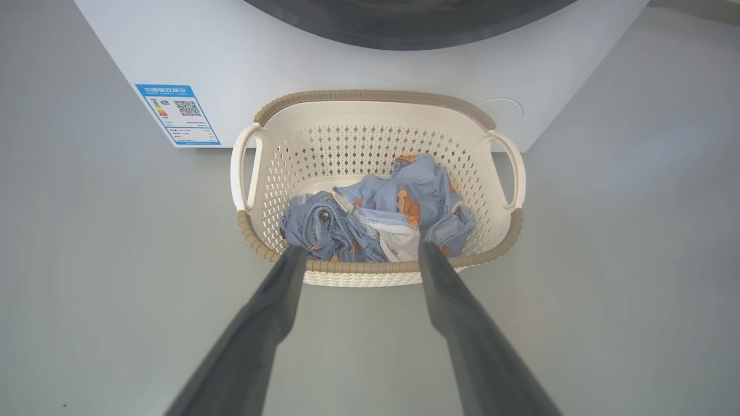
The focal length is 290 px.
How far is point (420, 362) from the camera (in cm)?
32.1
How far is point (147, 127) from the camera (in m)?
0.455
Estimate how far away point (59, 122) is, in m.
0.449
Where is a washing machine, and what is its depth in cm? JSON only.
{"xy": [277, 57], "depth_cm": 30.4}
